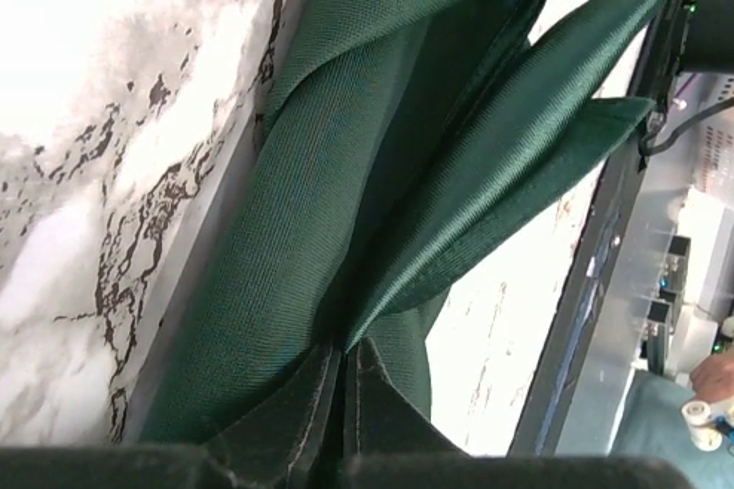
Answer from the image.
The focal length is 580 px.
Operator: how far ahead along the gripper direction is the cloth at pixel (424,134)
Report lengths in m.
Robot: Looks like 0.041 metres.
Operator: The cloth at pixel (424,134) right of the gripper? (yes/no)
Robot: yes
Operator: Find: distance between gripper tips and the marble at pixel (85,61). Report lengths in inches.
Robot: Around 3.5 inches, I'd say.
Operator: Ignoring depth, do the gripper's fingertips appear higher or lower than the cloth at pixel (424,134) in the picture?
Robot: The gripper's fingertips are lower in the picture.
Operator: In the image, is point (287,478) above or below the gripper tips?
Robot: In the image, point (287,478) is below the gripper tips.
